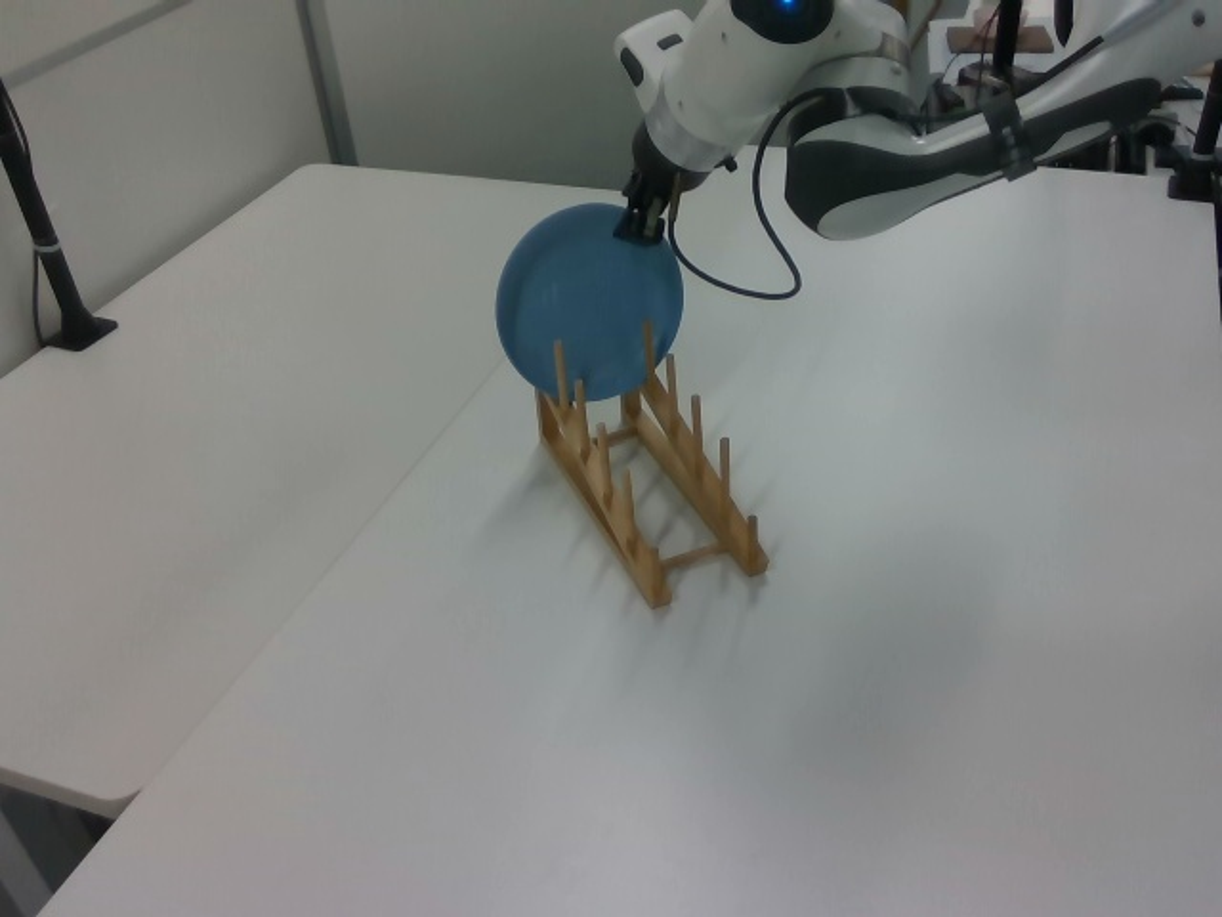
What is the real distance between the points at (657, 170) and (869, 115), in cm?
20.8
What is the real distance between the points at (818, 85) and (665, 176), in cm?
17.3
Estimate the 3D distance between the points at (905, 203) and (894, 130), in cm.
5.2
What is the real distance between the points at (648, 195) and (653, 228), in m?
0.03
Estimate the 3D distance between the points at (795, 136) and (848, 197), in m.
0.07
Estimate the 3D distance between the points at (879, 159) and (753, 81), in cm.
10.6
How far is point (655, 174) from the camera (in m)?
0.99
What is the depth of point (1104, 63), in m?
0.77
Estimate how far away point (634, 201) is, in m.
1.06
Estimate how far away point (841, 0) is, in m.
0.83
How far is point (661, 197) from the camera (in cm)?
102.4
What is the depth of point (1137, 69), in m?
0.77
